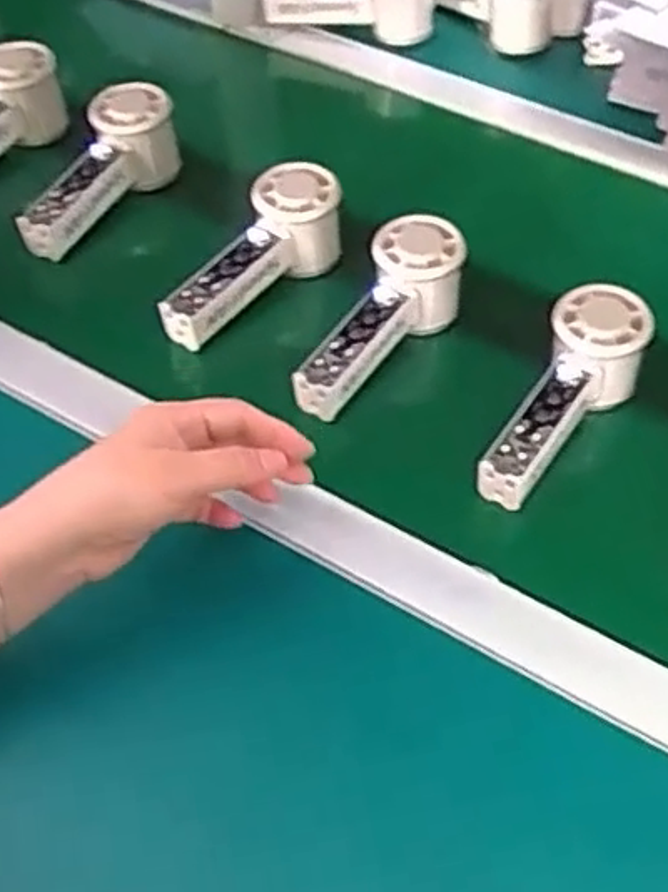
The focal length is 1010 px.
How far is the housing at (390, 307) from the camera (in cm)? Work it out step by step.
Endpoints: (446, 219), (326, 423)
Physical size ~ 15.2 cm
Size in the image = sqrt((446 - 326)**2 + (423 - 219)**2) = 237 px
Depth = focal length * physical size / size in the image = 1010 * 15.2 / 237 = 64.8 cm
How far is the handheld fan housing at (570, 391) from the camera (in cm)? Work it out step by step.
Endpoints: (623, 287), (514, 512)
Physical size ~ 15.0 cm
Size in the image = sqrt((623 - 514)**2 + (512 - 287)**2) = 250 px
Depth = focal length * physical size / size in the image = 1010 * 15.0 / 250 = 60.6 cm
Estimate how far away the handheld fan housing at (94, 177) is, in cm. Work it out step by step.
Endpoints: (15, 222), (173, 110)
Physical size ~ 14.3 cm
Size in the image = sqrt((173 - 15)**2 + (222 - 110)**2) = 194 px
Depth = focal length * physical size / size in the image = 1010 * 14.3 / 194 = 74.4 cm
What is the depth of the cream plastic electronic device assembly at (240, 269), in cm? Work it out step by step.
Endpoints: (331, 171), (191, 353)
Physical size ~ 15.6 cm
Size in the image = sqrt((331 - 191)**2 + (353 - 171)**2) = 230 px
Depth = focal length * physical size / size in the image = 1010 * 15.6 / 230 = 68.5 cm
